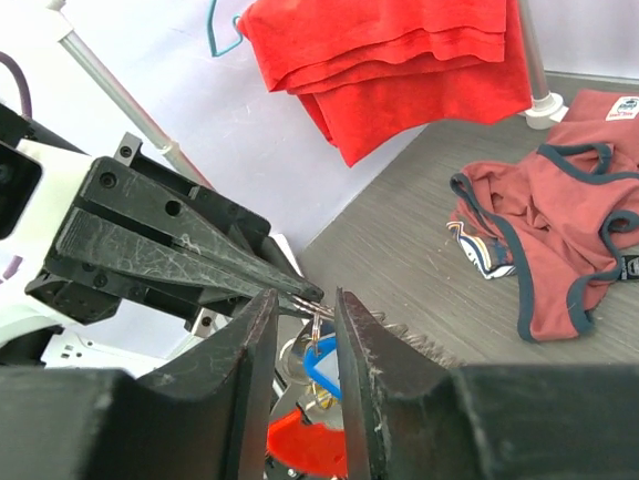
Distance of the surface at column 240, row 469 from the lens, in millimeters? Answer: 77 millimeters
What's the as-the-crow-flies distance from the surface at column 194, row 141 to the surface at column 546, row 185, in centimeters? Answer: 54 centimeters
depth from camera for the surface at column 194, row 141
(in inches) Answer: 29 inches
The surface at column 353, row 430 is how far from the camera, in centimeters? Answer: 9 centimeters
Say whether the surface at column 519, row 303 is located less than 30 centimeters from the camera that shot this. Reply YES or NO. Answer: NO
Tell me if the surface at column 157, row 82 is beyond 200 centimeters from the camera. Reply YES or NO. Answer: NO
